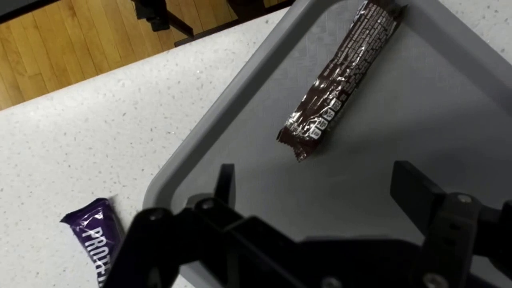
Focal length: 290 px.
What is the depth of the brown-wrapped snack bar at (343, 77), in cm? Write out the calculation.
Physical size ≈ 2.8 cm
Endpoints: (326, 65), (357, 87)
Apparent size = √((357 − 326)² + (87 − 65)²) = 38 px
Distance = focal length × physical size ÷ apparent size = 290 × 2.8 ÷ 38 = 21.4 cm
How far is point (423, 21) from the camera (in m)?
0.219
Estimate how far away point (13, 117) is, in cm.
28.2
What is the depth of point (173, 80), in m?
0.259
